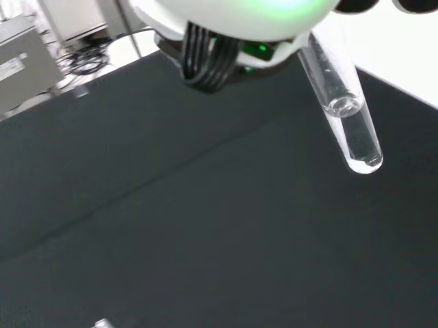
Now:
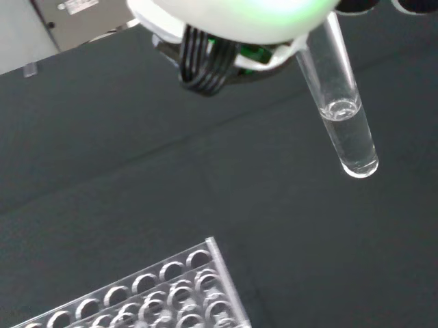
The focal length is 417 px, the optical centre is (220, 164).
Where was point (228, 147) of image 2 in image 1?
[132, 217]
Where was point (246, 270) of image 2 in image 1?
out of view
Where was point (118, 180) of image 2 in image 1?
[23, 264]
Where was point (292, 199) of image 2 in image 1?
[190, 264]
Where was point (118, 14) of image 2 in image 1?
[50, 75]
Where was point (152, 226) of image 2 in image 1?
[55, 310]
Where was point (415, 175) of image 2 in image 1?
[297, 228]
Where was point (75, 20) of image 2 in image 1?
[5, 85]
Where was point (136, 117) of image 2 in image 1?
[43, 195]
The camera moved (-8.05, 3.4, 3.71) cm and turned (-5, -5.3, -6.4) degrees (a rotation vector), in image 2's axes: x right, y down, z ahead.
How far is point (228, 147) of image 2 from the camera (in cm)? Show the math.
Match in image 1: (132, 217)
Lens distortion: small
With the camera's turn undone = (132, 217) rotated by (5, 5.3, 6.4) degrees = (169, 172)
Disparity in x = 169 - 228 = -59 px
Pixels from centre = 169 - 220 = -51 px
Depth = (focal length * move right - pixels from centre * move ahead) / disparity = (417 * (-8.05) - (-51) * 3.71) / (-59) = (-3356.85 - (-189.21)) / (-59) = -3167.64 / (-59) = 53.7 cm
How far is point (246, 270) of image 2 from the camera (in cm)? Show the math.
Match in image 1: out of view, so can't triangulate
Depth: about 42.0 cm
